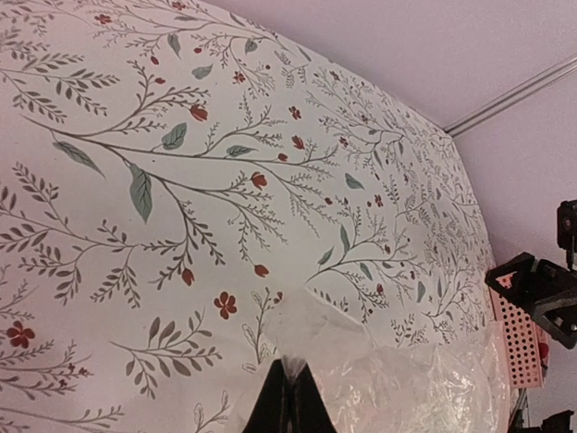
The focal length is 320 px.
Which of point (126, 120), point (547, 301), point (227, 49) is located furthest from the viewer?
point (227, 49)

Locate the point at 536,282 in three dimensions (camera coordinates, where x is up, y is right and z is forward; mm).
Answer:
(-84, 311, 306)

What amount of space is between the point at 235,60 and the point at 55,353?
0.292 metres

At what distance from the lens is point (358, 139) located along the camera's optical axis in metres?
0.387

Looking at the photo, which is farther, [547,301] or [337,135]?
[337,135]

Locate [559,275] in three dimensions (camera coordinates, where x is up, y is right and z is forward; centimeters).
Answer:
(-6.9, 31.0, 26.4)

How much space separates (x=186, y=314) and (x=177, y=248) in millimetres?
42

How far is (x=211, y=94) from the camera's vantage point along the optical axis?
254 mm

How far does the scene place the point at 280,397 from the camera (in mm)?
71

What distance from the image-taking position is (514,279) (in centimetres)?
31.0

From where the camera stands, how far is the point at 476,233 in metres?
0.601

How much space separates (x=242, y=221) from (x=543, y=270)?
1.192 feet

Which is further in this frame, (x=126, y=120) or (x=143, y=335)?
(x=126, y=120)

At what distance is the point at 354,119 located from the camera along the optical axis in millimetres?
403

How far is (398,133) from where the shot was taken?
0.489 meters

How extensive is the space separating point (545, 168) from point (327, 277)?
715 millimetres

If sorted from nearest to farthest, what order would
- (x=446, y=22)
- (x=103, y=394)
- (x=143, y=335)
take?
(x=103, y=394) < (x=143, y=335) < (x=446, y=22)

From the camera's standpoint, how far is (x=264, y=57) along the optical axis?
0.326 metres

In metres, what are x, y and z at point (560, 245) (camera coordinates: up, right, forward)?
(-0.034, 0.306, 0.262)

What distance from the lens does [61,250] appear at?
142mm

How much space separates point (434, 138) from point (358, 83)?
26.7 cm

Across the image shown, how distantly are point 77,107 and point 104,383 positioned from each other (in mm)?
172

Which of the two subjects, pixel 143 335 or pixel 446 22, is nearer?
pixel 143 335
